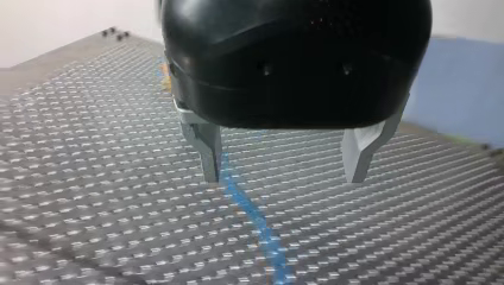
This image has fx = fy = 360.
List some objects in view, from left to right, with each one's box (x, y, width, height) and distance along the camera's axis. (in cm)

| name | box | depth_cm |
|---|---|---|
| orange object | [160, 63, 11, 30] | 61.3 |
| blue strip | [221, 152, 68, 133] | 35.7 |

